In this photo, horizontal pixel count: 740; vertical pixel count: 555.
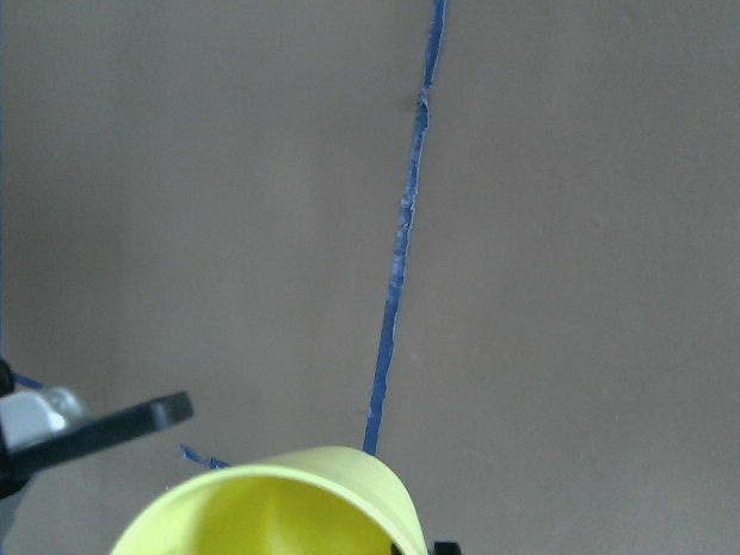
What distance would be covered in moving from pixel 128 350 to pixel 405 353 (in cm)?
24.8

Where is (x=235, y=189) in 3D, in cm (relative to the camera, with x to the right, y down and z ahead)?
(-9.5, -6.2, 39.1)

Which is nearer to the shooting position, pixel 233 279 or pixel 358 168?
pixel 358 168

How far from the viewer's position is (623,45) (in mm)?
277

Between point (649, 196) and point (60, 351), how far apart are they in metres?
0.486

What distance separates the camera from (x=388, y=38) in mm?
328

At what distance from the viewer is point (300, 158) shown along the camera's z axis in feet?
1.197

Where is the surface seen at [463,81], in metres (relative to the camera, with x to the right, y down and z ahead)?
(0.053, -0.111, 0.313)

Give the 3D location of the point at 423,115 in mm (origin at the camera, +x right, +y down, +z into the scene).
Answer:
(31, -96, 326)

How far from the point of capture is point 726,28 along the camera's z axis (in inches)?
10.14

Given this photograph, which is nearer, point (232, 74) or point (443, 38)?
point (443, 38)

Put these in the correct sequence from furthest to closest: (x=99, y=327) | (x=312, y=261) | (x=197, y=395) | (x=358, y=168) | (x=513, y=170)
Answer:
(x=99, y=327) > (x=197, y=395) > (x=312, y=261) > (x=358, y=168) > (x=513, y=170)

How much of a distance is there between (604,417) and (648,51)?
0.193m

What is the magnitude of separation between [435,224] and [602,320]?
108 mm

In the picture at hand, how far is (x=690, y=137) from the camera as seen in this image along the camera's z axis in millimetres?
270

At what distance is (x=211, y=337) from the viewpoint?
420mm

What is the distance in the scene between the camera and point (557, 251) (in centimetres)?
30.5

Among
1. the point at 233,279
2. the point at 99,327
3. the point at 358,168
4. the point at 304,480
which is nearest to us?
the point at 304,480

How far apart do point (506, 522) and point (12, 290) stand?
1.551 feet

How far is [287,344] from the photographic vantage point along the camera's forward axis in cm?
39.1

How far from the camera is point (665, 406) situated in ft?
0.961

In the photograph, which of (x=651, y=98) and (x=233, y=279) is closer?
(x=651, y=98)

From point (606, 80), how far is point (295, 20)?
0.635 ft
